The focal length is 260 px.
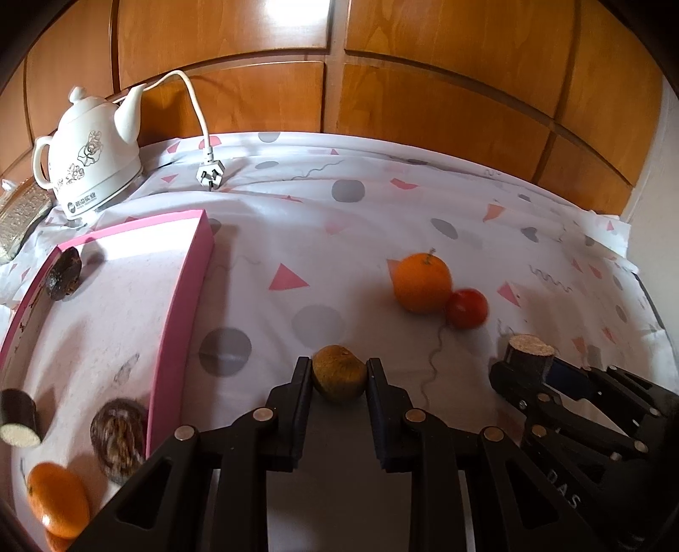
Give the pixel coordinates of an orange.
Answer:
(57, 499)

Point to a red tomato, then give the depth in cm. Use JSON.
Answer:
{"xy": [467, 309], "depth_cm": 14.8}

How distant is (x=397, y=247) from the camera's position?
208 mm

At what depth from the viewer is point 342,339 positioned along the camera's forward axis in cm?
14.5

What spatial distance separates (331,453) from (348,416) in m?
0.020

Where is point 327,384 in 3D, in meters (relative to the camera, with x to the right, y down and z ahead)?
(-0.004, 0.037, 0.106)

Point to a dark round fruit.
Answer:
(64, 274)

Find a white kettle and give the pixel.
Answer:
(91, 155)

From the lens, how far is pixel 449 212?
0.807 feet

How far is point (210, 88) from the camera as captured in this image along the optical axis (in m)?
0.261

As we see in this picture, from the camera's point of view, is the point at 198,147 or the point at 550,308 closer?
the point at 550,308

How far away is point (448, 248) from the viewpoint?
21.6 centimetres

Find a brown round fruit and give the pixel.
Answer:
[117,437]

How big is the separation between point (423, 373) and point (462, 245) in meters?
0.143

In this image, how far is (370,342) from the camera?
0.147 metres

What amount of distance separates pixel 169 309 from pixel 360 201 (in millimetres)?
192

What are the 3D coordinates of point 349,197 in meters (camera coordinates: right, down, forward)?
(0.011, -0.093, 0.235)

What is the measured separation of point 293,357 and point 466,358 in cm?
10.5

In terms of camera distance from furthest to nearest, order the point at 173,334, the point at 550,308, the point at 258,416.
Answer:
the point at 550,308 → the point at 173,334 → the point at 258,416

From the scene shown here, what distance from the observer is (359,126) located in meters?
0.324

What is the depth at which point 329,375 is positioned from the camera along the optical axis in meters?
0.106

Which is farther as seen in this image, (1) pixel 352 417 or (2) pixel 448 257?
(2) pixel 448 257

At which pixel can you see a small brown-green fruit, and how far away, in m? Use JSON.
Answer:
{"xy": [340, 379], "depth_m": 0.105}
